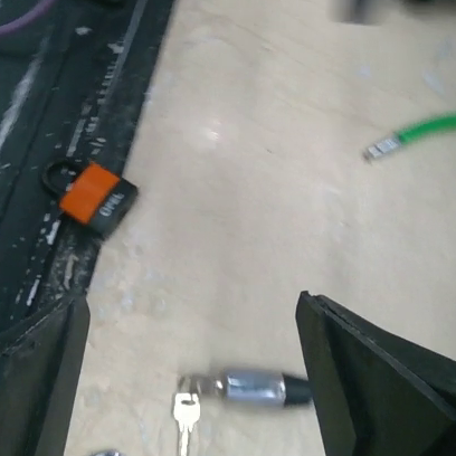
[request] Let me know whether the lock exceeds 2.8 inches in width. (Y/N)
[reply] N
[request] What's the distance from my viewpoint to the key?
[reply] roughly 13.3 inches
